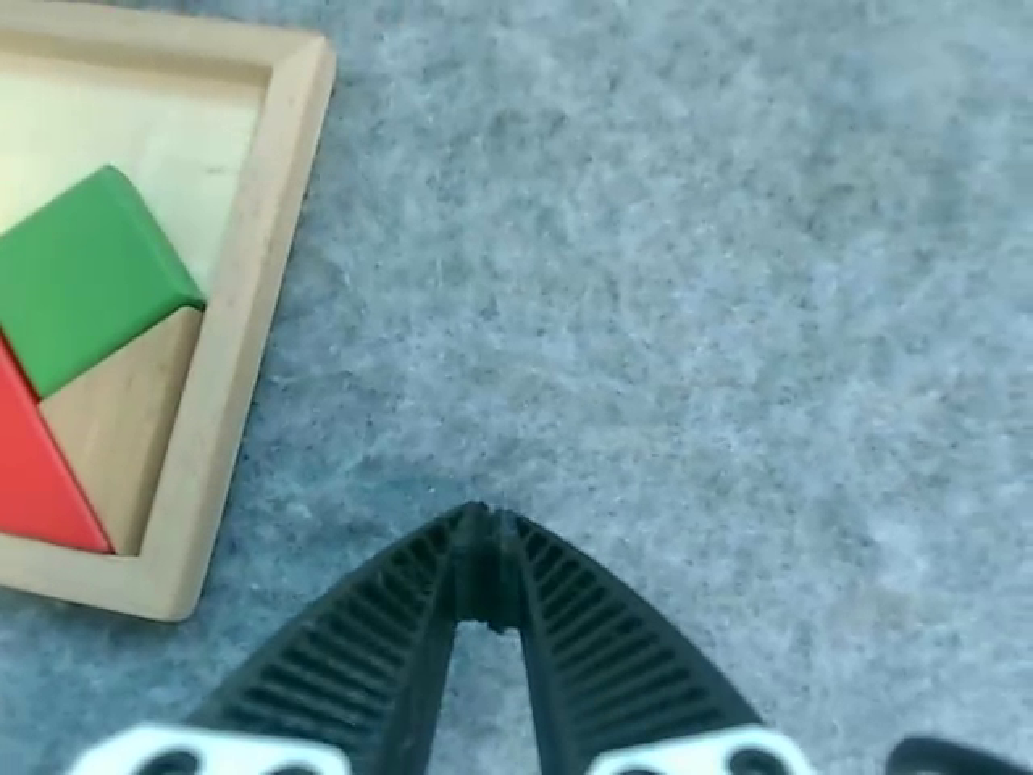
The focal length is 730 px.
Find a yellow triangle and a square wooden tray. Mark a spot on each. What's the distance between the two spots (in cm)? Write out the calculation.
Yellow triangle: at (108, 418), depth ≈ 13.9 cm
Square wooden tray: at (205, 108), depth ≈ 15.8 cm
Offset in the image plane ≈ 6.7 cm
Depth offset = 15.8 - 13.9 = 1.9 cm
Total distance = sqrt(offset in the image plane^2 + depth offset^2) = sqrt(6.7^2 + 1.9^2) = 7.0 cm
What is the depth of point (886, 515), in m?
0.135
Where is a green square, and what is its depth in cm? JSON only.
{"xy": [91, 270], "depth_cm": 14.2}
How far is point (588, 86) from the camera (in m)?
0.153
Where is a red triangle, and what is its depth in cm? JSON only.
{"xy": [44, 507], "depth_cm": 13.6}
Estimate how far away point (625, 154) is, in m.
0.150
